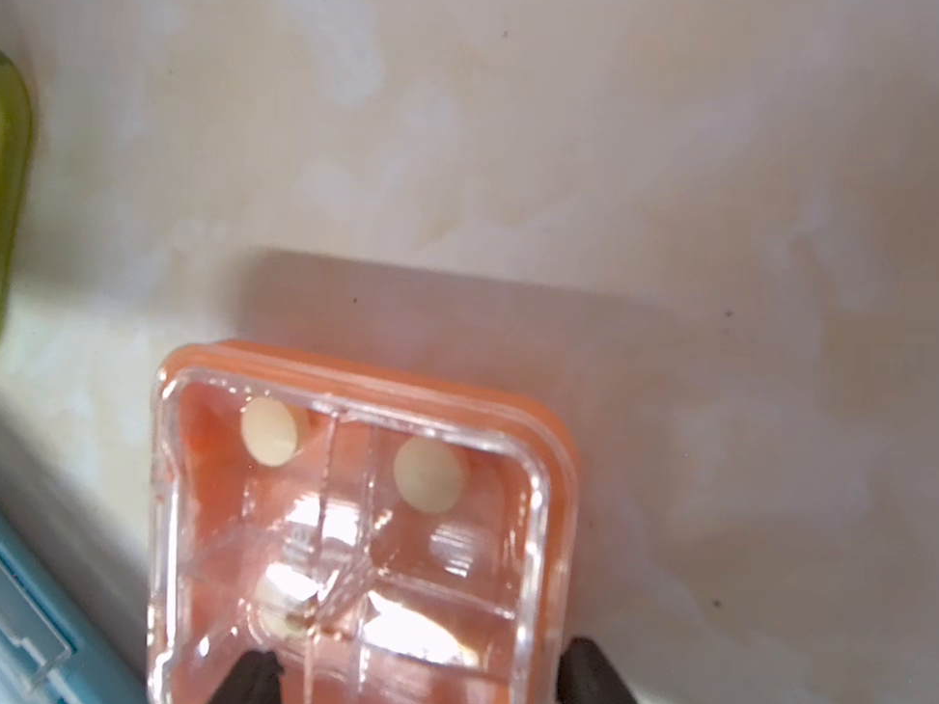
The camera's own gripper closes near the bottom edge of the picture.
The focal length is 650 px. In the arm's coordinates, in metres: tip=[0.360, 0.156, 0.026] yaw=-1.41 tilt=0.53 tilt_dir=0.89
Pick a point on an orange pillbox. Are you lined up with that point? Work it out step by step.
Orange pillbox: pixel (358, 609)
Going straight down, the gripper lands at: (429, 692)
Gap right in the picture ≈ -0.012 m
Gap up in the picture ≈ 0.010 m
Picture right, in the arm's axes = (cos(yaw), sin(yaw)) = (cos(-1.41), sin(-1.41)) = (0.160, -0.987)
Picture up, in the arm's axes = (-sin(yaw), cos(yaw)) = (0.987, 0.160)
Move = gap right * picture right + gap up * picture up = -0.012 * (0.160, -0.987) + 0.010 * (0.987, 0.160) = (0.008, 0.013) m
New position = tip + move = (0.360, 0.156) + (0.008, 0.013) = (0.368, 0.169) m
Distance to move = sqrt(0.008^2 + 0.013^2) = 0.015 m
Lined up (within 0.02 m)? 0.015 < 0.02, so yes
